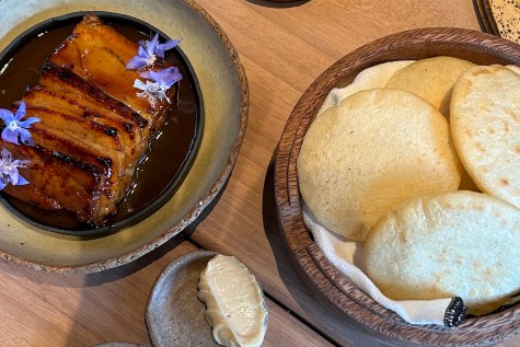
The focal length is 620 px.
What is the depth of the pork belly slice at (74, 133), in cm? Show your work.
Endpoints: (27, 112), (134, 154)
Actual span ≈ 8.4 cm
Span in the image = √((134 − 27)² + (154 − 112)²) = 115 px
Distance from the camera = focal length × actual span / span in the image = 620 × 8.4 / 115 = 45.3 cm
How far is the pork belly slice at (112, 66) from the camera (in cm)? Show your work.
Endpoints: (67, 38), (169, 104)
Actual span ≈ 9.2 cm
Span in the image = √((169 − 67)² + (104 − 38)²) = 121 px
Distance from the camera = focal length × actual span / span in the image = 620 × 9.2 / 121 = 47.1 cm
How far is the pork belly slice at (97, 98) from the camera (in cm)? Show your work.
Endpoints: (44, 67), (142, 129)
Actual span ≈ 8.7 cm
Span in the image = √((142 − 44)² + (129 − 67)²) = 116 px
Distance from the camera = focal length × actual span / span in the image = 620 × 8.7 / 116 = 46.5 cm
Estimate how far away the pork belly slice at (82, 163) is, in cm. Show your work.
Endpoints: (98, 129), (97, 224)
Actual span ≈ 7.0 cm
Span in the image = √((98 − 97)² + (224 − 129)²) = 95 px
Distance from the camera = focal length × actual span / span in the image = 620 × 7.0 / 95 = 45.7 cm
